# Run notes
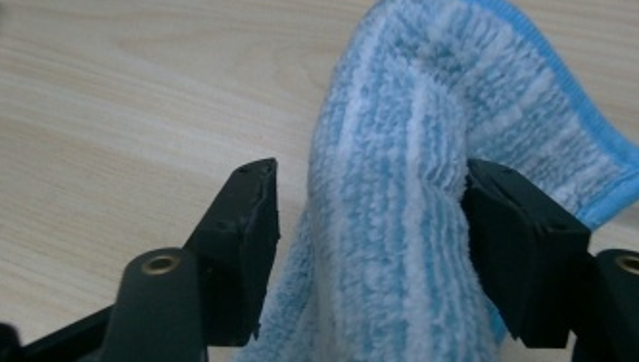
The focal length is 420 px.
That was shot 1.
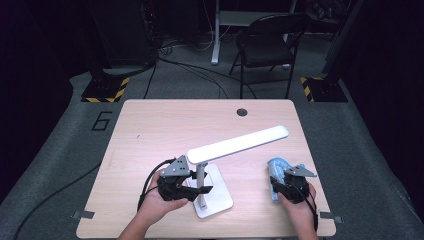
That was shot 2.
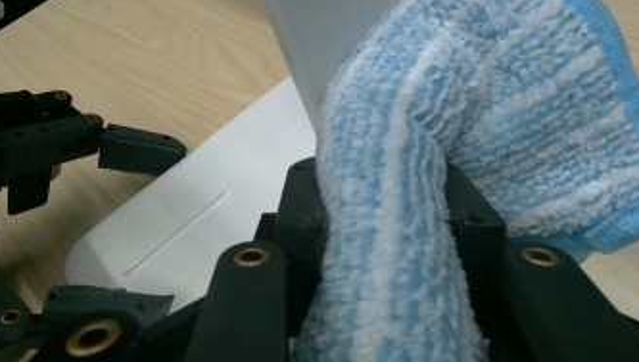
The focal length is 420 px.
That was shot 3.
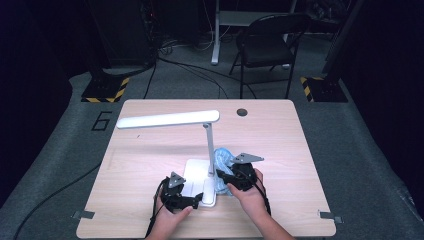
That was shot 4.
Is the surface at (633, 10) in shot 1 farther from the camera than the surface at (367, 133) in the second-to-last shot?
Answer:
Yes.
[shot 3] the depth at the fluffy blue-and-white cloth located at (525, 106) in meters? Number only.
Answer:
0.090
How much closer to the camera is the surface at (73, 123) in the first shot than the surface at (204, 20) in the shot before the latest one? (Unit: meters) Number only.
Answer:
0.145
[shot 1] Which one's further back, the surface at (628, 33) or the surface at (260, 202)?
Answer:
surface at (628, 33)
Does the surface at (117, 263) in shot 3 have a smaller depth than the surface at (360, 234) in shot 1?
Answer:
No.
